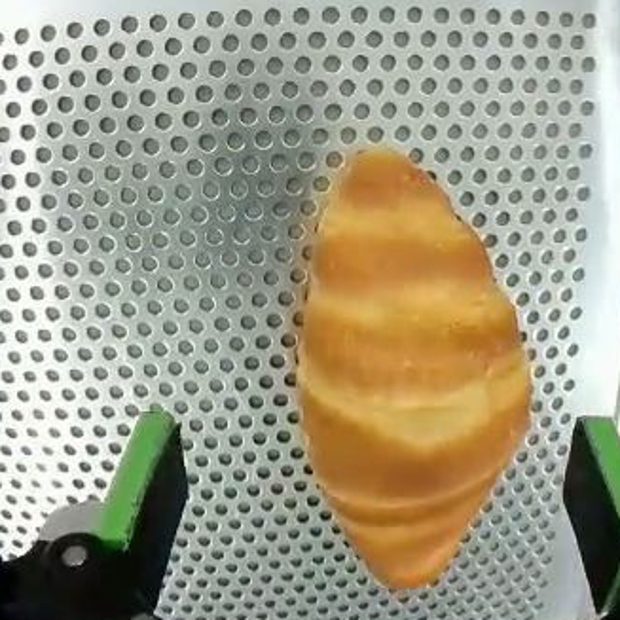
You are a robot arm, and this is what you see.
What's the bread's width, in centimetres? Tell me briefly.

6.4 centimeters or so.

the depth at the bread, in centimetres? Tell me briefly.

Close to 17.1 centimeters.

